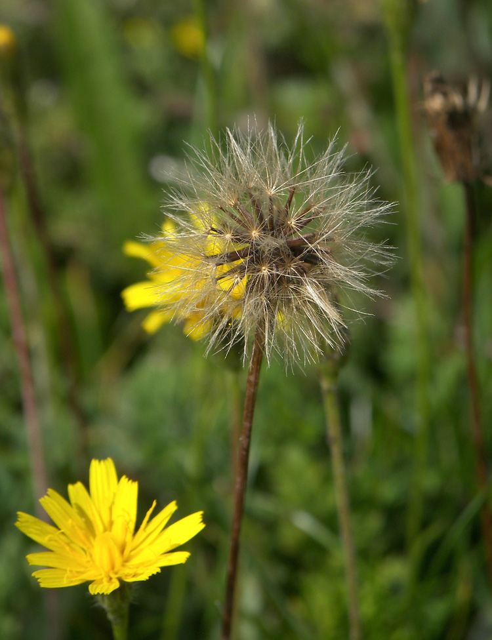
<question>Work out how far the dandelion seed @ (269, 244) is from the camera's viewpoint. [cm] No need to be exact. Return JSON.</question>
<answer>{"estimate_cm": 14}</answer>
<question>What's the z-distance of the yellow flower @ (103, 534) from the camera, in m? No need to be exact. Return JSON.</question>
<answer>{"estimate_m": 0.14}</answer>
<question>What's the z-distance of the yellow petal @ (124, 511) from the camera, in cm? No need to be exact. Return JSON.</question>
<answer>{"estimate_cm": 15}</answer>
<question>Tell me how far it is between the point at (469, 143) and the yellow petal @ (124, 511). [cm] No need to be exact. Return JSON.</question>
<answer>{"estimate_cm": 9}</answer>
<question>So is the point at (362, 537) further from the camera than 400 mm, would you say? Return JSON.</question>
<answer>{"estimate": false}</answer>
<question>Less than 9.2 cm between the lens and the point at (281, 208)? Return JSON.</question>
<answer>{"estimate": false}</answer>
